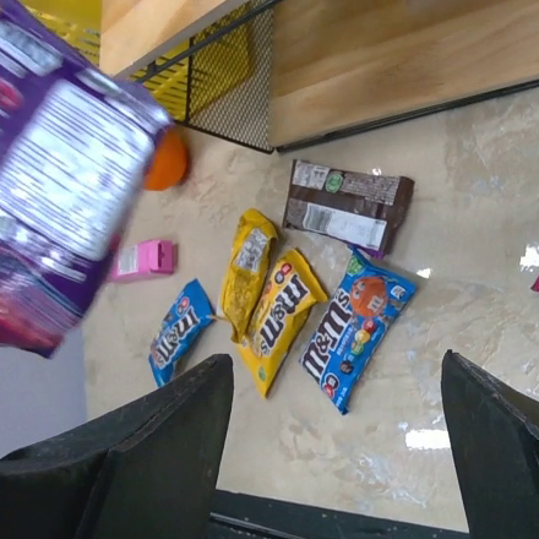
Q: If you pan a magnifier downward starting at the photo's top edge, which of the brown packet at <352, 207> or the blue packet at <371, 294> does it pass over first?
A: the brown packet
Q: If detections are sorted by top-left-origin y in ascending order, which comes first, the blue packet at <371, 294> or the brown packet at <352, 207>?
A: the brown packet
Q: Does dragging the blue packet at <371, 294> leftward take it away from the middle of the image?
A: no
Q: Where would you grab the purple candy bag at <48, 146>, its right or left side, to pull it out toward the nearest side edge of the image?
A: left
